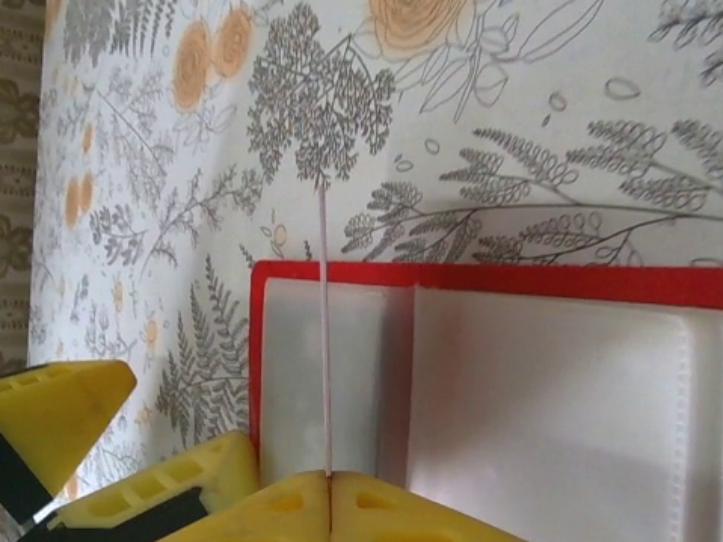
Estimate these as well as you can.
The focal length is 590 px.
Which one is deeper in the image, pixel (136, 495) or pixel (581, 206)?
Answer: Farther: pixel (136, 495)
Can you tell me which is farther away, pixel (568, 97) or pixel (207, 364)?
Answer: pixel (207, 364)
How far off is pixel (587, 473) from whoever took this picture?
Answer: Roughly 10.8 centimetres from the viewpoint.
Estimate the distance that separates pixel (707, 347) and pixel (581, 206).
Answer: It's about 3.6 centimetres.
